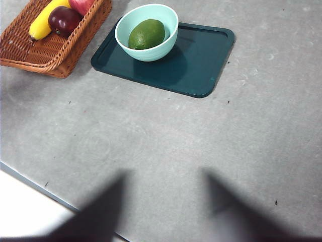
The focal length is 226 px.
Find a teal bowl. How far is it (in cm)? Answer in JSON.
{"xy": [153, 53], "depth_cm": 39.9}
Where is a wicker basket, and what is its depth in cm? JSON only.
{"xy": [48, 47], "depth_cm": 52.0}
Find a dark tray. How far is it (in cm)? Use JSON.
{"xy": [201, 55], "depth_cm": 43.2}
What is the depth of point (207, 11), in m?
0.491
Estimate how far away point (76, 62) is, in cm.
48.8
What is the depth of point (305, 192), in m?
0.296
